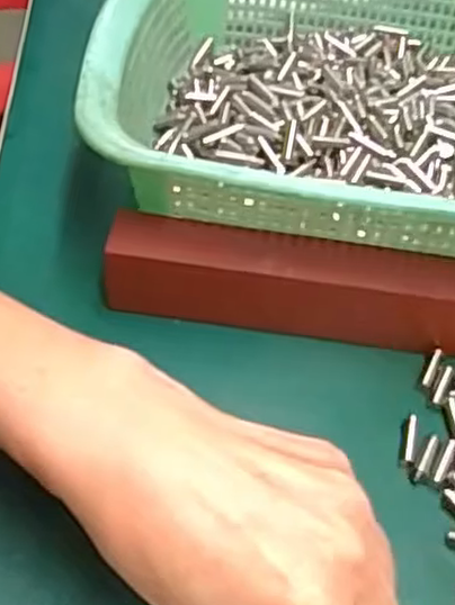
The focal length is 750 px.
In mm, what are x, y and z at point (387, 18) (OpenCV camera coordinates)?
(98, -174, 442)

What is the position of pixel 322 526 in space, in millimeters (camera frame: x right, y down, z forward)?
(27, 63, 213)

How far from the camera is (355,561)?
0.696 feet

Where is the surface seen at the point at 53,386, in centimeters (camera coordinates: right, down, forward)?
(-5.1, 2.5, 23.1)

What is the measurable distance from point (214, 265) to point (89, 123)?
75 mm

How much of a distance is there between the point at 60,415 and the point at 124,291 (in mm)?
104

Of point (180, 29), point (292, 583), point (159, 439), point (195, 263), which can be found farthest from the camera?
point (180, 29)

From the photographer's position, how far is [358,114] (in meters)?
0.37

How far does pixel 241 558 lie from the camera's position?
0.678 feet

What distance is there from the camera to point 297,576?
20.3 cm

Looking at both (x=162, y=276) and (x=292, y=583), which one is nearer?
(x=292, y=583)

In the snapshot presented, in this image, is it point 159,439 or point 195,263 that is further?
point 195,263

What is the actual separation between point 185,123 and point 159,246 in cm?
9.4

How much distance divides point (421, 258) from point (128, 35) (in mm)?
169

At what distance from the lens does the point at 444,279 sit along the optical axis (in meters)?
0.31

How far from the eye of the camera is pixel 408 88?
40.8cm

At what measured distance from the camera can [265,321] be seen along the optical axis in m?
0.33

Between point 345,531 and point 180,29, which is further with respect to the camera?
point 180,29

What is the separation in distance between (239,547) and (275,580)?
0.01 meters

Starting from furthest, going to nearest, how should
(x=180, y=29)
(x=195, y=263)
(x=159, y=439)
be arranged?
(x=180, y=29) → (x=195, y=263) → (x=159, y=439)

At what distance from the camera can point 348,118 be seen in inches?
14.25

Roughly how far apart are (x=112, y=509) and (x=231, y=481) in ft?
0.11

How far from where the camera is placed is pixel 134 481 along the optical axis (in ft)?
0.71
